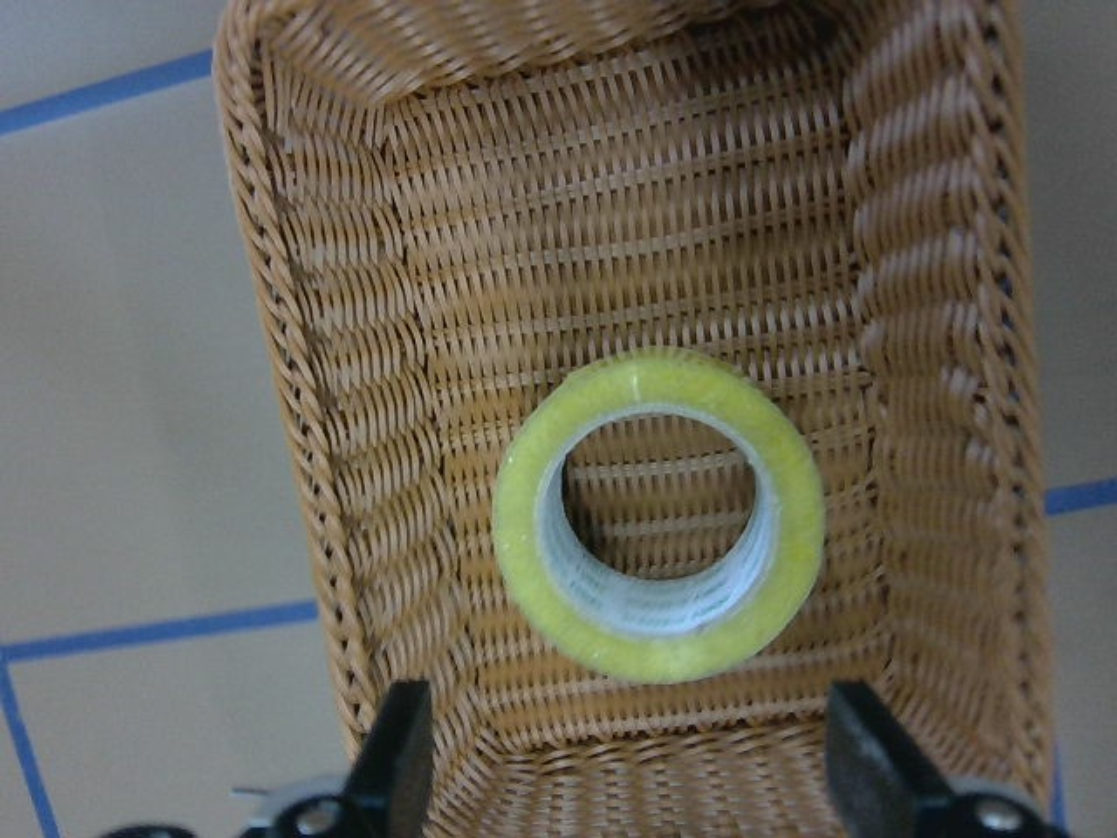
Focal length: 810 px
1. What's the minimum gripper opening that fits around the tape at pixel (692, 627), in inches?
It's about 4.4 inches across.
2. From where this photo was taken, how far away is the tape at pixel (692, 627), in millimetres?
The tape at pixel (692, 627) sits about 287 millimetres away.
